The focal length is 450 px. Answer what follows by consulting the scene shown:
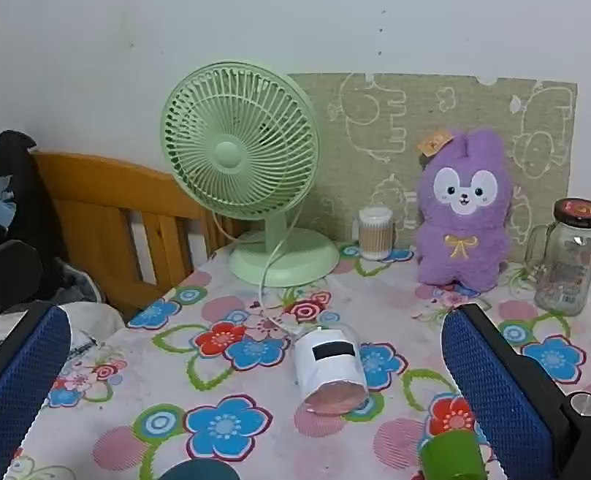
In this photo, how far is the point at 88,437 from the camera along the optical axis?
1.294 feet

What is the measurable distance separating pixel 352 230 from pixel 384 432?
42.2cm

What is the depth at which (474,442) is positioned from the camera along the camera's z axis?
0.329 meters

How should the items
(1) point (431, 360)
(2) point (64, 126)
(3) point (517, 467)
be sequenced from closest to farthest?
(3) point (517, 467), (1) point (431, 360), (2) point (64, 126)

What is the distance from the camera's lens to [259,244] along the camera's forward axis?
746 mm

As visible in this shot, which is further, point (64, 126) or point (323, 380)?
point (64, 126)

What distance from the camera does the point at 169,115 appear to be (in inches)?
22.32

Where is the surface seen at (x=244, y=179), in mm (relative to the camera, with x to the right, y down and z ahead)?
(-64, -76, 558)

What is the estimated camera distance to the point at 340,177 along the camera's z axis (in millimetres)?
739

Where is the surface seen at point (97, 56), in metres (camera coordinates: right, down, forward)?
(-0.422, -0.385, 0.834)

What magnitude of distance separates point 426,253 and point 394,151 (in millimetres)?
172

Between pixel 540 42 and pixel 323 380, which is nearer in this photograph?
pixel 323 380

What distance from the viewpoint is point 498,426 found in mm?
87

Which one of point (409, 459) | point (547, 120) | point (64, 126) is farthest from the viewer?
point (64, 126)

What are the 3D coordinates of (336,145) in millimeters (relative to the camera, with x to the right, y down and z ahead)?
(68, -152, 719)

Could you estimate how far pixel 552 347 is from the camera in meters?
0.473

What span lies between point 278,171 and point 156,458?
0.361 metres

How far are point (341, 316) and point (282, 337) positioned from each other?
8.6cm

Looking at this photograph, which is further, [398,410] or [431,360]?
[431,360]

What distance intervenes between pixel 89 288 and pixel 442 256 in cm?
85.4

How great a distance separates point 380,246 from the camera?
2.310 ft

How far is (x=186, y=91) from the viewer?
54.4 centimetres

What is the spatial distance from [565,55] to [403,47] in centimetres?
24.6
